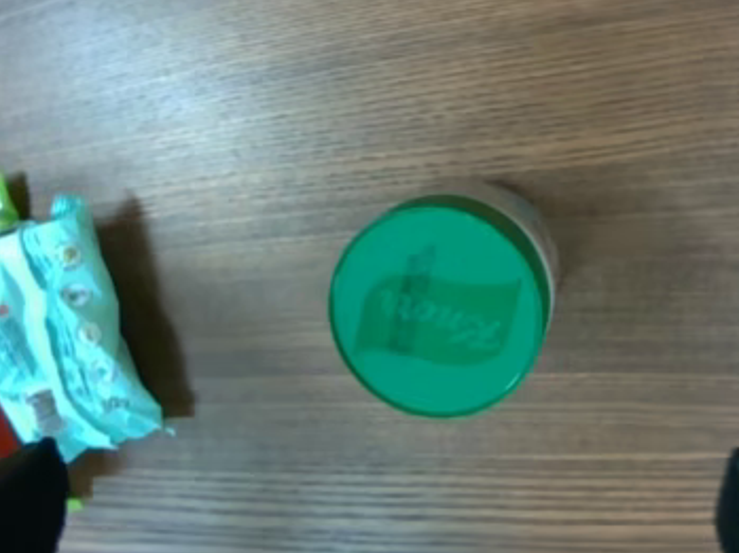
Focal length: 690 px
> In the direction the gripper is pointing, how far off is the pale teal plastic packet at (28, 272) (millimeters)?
195
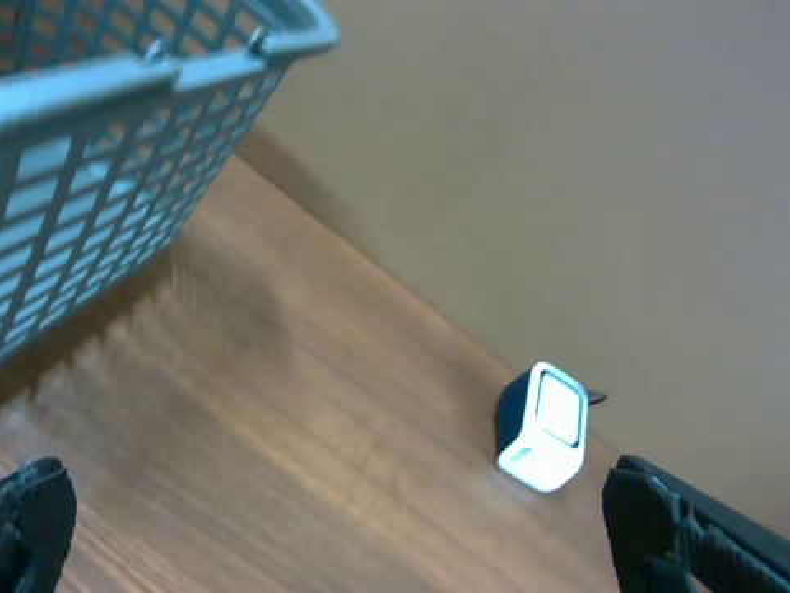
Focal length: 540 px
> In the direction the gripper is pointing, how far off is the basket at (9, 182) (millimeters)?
132
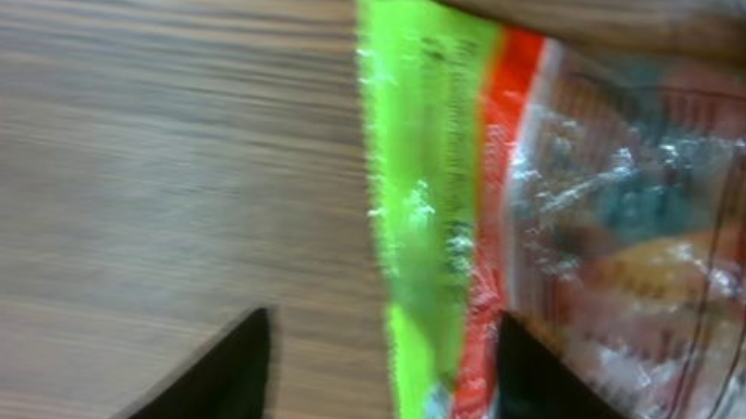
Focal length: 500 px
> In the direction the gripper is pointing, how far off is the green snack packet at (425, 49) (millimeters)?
16
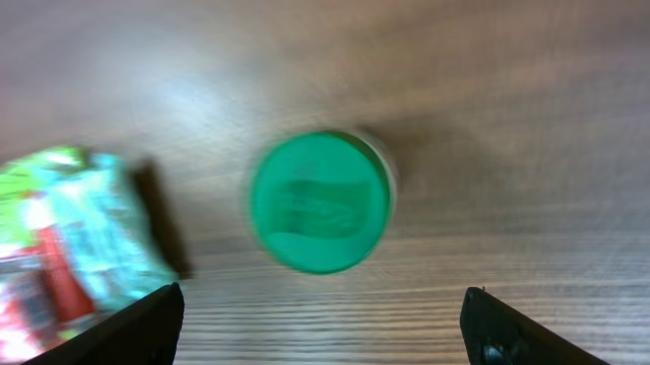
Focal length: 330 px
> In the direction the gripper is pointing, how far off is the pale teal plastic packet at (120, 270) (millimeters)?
134
